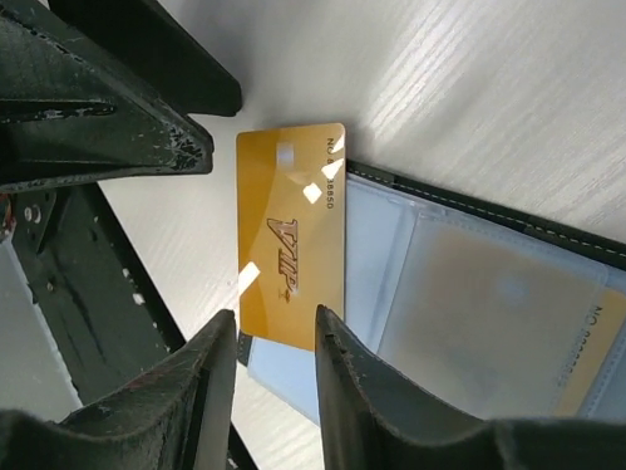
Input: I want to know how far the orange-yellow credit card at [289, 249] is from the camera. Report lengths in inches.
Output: ~7.6 inches.
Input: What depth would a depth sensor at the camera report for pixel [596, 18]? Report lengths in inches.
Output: ~5.2 inches.
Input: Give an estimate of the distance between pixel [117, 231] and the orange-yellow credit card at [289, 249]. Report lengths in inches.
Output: ~6.0 inches.
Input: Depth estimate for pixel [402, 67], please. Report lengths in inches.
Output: ~6.6 inches.
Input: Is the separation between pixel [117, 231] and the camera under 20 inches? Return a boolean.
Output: True
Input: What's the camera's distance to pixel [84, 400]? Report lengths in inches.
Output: ~12.9 inches.
